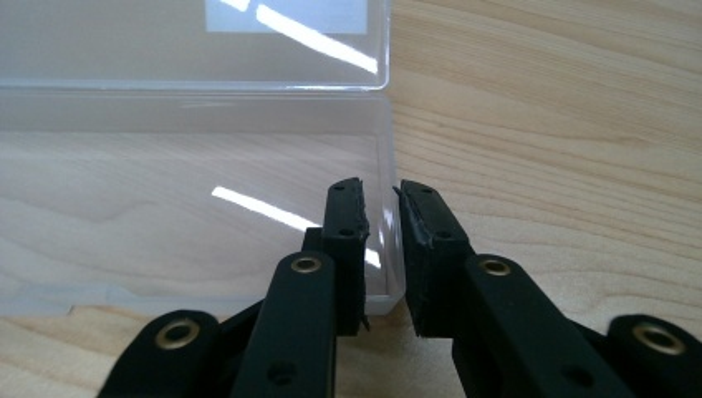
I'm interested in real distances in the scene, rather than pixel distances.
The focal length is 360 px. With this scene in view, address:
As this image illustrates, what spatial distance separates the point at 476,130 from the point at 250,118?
88mm

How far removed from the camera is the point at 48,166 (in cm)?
12.8

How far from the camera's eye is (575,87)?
6.21 inches

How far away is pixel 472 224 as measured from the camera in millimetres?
122

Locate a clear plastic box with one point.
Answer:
(164, 199)

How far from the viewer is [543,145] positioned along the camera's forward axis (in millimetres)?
141

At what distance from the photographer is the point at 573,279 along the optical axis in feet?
0.372

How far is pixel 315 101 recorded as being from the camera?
0.142 meters

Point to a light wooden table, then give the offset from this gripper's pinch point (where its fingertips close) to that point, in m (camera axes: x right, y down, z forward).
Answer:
(563, 125), offset (0.079, -0.039, 0.034)

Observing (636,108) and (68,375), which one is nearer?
(68,375)

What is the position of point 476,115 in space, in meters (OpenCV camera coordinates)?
(0.052, -0.035, 0.148)

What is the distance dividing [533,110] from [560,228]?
0.055m

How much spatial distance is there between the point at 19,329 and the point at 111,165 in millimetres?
57

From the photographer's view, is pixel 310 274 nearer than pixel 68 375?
Yes

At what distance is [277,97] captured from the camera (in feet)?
0.468

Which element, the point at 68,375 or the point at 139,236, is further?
the point at 139,236

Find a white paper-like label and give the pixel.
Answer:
[285, 15]

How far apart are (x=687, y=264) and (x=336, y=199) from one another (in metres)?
0.119

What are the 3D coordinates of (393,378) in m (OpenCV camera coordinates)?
(0.012, 0.049, 0.098)

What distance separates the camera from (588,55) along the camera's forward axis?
0.168 metres
